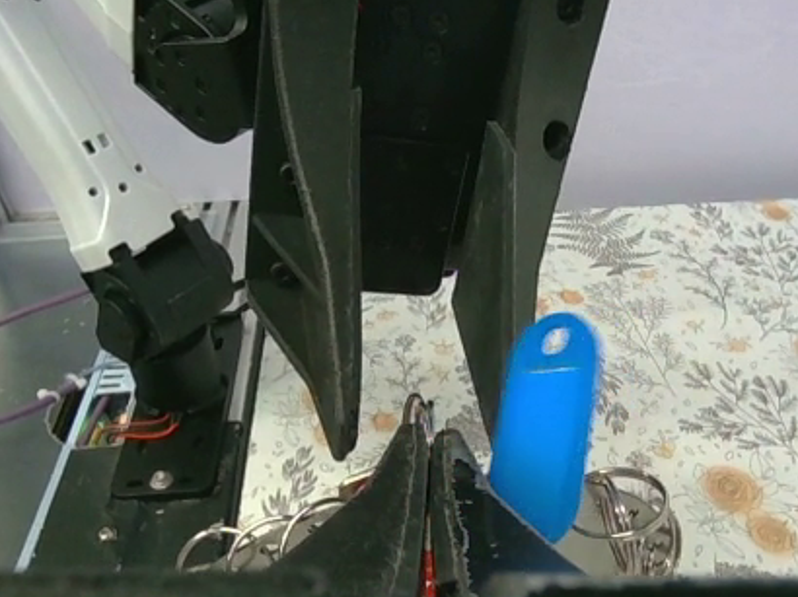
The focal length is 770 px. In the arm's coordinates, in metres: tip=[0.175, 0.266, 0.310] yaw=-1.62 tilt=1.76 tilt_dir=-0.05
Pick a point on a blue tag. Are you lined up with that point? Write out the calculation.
Blue tag: at (542, 438)
Spot straight below the gripper: below the image
Gap right in the image ≈ 0.021 m
Gap up in the image ≈ -0.003 m
Image right, in the arm's axes = (cos(yaw), sin(yaw)) = (cos(-1.62), sin(-1.62)) = (-0.049, -0.999)
Image up, in the arm's axes = (-sin(yaw), cos(yaw)) = (0.999, -0.049)
Move = gap right × image right + gap up × image up = 0.021 × (-0.049, -0.999) + (-0.003) × (0.999, -0.049) = (-0.004, -0.021) m
New position = tip + move = (0.175, 0.266) + (-0.004, -0.021) = (0.171, 0.245) m
Length of the move = √((-0.004)² + (-0.021)²) = 0.021 m
Lined up (within 0.02 m)? 0.021 ≥ 0.02, so no
